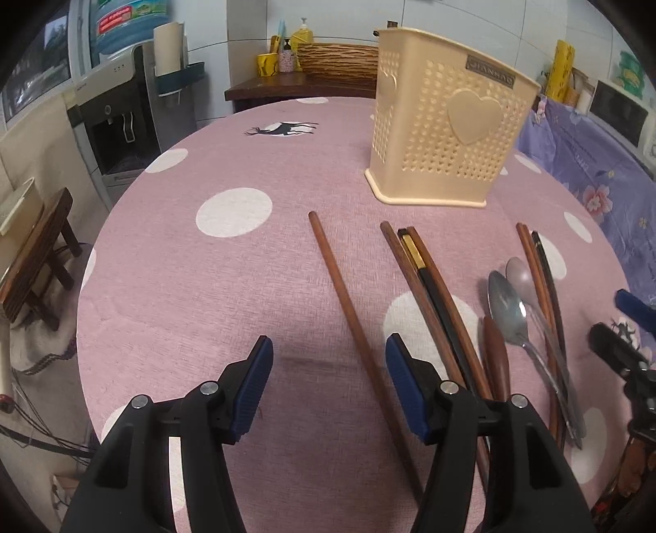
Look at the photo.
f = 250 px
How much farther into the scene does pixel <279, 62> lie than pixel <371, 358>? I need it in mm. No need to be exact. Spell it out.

Six hundred six millimetres.

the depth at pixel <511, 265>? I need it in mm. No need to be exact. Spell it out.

One hundred sixty-four millimetres.

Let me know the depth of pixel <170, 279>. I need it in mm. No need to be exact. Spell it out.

One hundred fifty-seven millimetres.

